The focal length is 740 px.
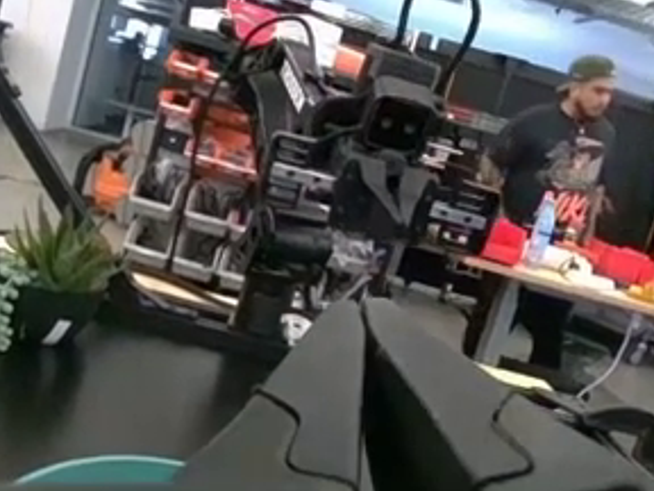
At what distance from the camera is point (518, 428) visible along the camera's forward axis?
6.8 cm

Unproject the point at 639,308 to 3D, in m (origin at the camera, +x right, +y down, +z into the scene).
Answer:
(1.009, 0.199, 2.457)

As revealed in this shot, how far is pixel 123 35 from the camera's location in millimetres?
4864

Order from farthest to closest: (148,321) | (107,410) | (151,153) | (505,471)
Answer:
(151,153), (148,321), (107,410), (505,471)

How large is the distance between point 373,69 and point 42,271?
0.324 m

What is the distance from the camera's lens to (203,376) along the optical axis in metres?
0.674

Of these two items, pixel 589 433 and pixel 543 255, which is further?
pixel 543 255

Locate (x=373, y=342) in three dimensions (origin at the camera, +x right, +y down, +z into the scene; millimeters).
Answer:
(5, 11, 89)

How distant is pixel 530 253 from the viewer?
254.0 cm

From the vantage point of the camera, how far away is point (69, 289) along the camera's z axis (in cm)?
61.8

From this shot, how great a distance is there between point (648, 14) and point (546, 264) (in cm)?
317.7

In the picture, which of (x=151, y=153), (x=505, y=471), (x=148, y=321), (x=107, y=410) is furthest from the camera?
(x=151, y=153)

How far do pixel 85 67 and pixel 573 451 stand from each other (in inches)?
206.19

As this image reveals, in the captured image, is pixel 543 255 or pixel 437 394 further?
pixel 543 255

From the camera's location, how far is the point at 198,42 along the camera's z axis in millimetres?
2309

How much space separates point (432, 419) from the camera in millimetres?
71

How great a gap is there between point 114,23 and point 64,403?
4.775 metres

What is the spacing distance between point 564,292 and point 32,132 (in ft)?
6.525

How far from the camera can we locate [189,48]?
236.4cm

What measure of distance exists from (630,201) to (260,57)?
392.7 centimetres

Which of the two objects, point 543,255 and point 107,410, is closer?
point 107,410

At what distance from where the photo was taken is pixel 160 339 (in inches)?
28.77

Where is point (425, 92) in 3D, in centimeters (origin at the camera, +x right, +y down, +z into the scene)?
(7.6, -12.0, 57.3)
